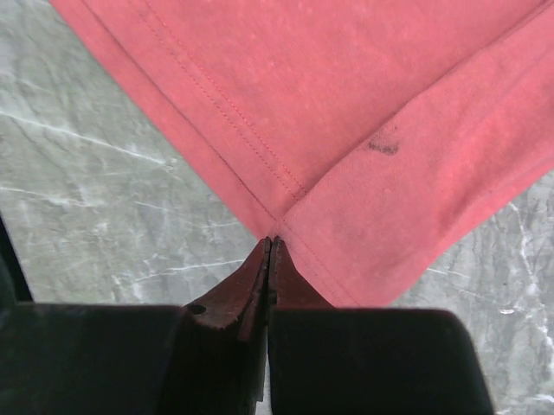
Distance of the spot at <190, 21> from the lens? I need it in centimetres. 14.3 cm
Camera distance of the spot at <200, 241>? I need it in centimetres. 18.2 cm
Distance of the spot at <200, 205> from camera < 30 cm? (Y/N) Y
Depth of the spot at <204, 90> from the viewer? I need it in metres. 0.152 m
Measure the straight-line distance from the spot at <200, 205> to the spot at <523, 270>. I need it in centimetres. 19.0 cm
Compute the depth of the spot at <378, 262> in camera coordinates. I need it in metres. 0.179 m
